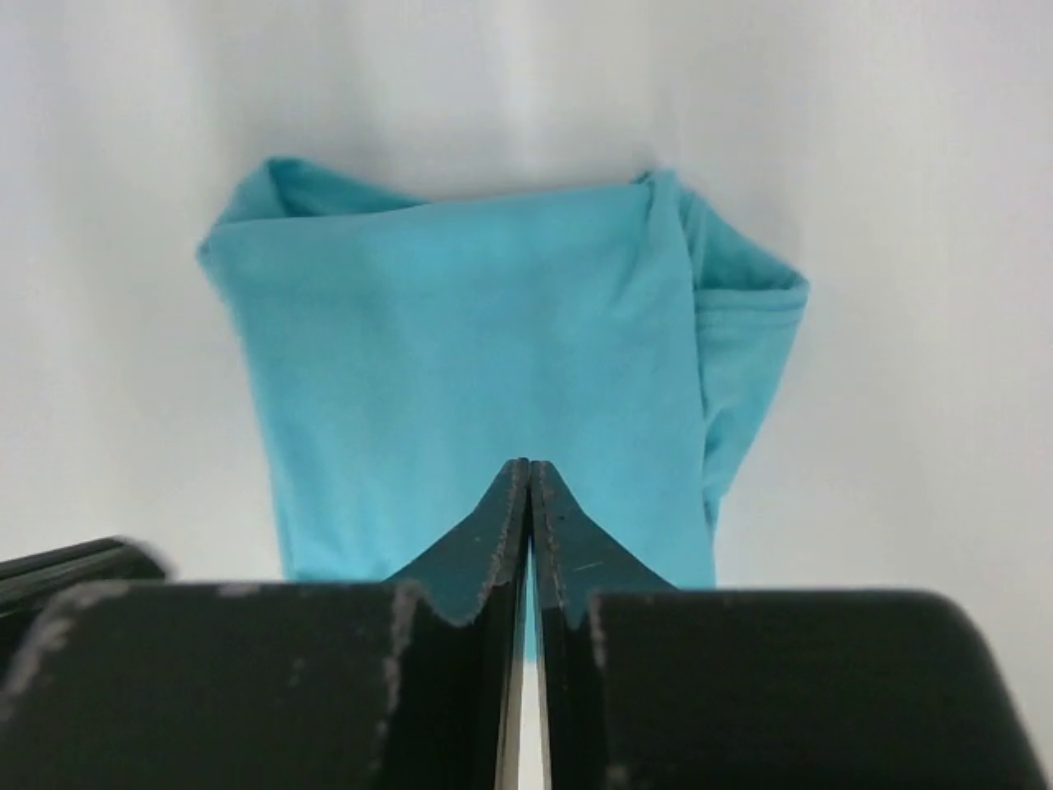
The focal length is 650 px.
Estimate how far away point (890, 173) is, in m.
0.256
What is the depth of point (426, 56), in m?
0.286
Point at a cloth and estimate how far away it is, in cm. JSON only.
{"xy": [598, 329], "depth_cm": 27.1}
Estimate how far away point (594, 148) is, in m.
0.277
